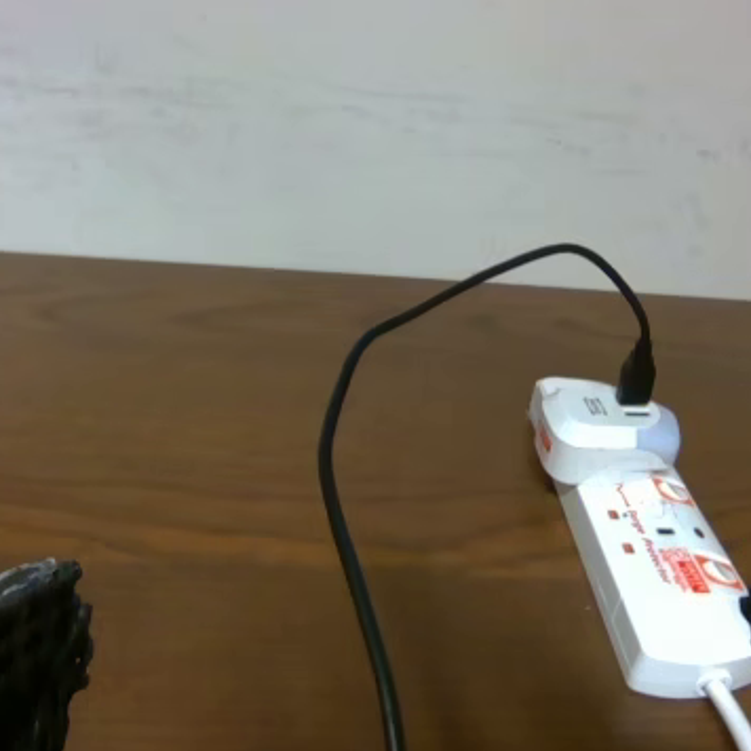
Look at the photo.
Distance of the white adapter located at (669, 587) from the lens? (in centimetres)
30.0
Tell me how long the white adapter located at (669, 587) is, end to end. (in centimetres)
16.1
